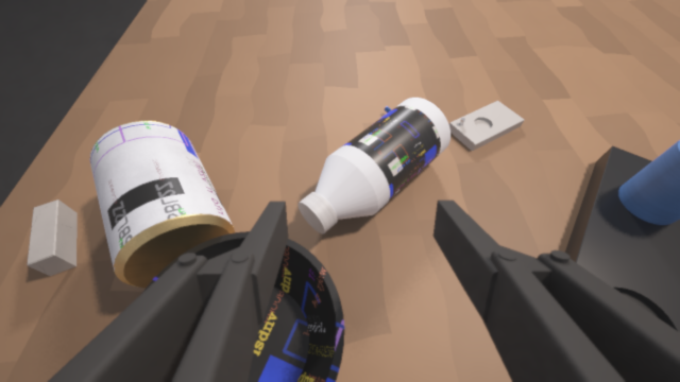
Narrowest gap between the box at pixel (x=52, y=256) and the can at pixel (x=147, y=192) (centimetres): 4.0
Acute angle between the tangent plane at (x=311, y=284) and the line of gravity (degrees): 25
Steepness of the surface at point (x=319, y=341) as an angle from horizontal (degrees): 61
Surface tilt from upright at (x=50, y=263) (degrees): 1
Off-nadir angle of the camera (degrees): 35
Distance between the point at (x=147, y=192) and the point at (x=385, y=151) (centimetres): 16.3
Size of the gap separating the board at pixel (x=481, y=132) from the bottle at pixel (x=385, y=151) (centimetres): 4.1
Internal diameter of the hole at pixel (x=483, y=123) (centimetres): 1.8
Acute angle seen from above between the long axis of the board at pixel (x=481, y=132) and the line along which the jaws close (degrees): 30
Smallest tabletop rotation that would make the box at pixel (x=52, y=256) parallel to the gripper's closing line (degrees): 64
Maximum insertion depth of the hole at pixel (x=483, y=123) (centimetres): 0.4
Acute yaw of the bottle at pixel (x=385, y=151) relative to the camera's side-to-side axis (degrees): 45
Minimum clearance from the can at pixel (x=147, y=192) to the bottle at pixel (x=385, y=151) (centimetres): 4.9
